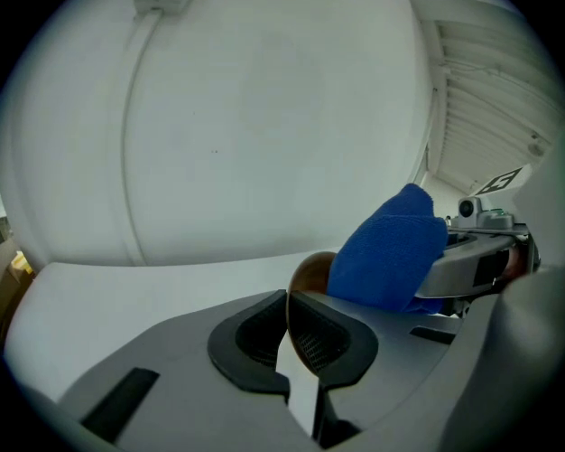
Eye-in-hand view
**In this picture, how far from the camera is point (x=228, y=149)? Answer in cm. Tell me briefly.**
Roughly 22.9 cm from the viewpoint.

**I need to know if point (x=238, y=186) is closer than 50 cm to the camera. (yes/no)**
Yes.

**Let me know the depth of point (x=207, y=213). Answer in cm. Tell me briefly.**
Roughly 27.1 cm.

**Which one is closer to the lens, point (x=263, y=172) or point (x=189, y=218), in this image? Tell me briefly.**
Going with point (x=189, y=218).

